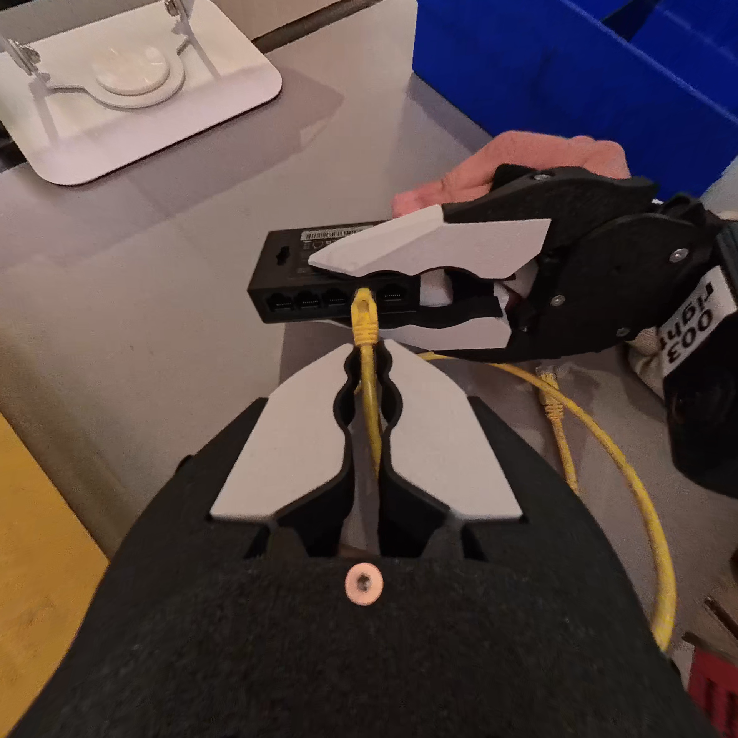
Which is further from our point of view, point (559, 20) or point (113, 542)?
point (559, 20)

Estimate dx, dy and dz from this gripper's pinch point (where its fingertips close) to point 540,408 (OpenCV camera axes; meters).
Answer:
(0.130, 0.040, 0.089)

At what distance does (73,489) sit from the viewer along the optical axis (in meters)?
0.192

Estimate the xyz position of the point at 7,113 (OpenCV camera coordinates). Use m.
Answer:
(-0.303, -0.214, 0.259)

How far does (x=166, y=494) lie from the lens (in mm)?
67

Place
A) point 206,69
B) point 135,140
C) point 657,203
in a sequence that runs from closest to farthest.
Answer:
point 657,203, point 135,140, point 206,69

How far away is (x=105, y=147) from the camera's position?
0.259m

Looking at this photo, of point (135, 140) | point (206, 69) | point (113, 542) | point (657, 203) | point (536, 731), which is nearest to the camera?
point (536, 731)

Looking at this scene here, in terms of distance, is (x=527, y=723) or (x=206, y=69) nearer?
(x=527, y=723)

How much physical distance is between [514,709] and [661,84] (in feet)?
1.036

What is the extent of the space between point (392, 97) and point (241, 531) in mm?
393

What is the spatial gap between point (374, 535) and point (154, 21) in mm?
503

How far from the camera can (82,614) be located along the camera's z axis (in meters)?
0.148

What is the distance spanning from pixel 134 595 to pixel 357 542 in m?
0.167

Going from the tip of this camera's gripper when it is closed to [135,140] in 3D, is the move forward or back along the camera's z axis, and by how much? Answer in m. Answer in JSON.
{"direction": "forward", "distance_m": 0.120}

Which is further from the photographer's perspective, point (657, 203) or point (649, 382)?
point (649, 382)

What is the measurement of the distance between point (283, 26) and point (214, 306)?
1.062 ft

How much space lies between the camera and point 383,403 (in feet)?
0.339

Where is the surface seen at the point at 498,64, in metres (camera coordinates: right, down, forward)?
(0.106, -0.250, 0.254)

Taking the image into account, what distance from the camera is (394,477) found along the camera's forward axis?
0.230 feet

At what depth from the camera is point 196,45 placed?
29.9 cm

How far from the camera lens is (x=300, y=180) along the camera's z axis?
0.891ft

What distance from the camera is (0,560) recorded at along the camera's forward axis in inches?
5.30

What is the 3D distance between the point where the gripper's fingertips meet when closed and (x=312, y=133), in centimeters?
25.8

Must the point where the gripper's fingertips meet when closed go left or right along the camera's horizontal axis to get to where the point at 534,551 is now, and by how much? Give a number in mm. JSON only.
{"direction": "right", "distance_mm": 32}

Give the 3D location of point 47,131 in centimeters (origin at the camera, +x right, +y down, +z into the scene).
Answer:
(-26.8, -19.8, 25.8)

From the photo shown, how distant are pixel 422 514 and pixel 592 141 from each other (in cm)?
18.0
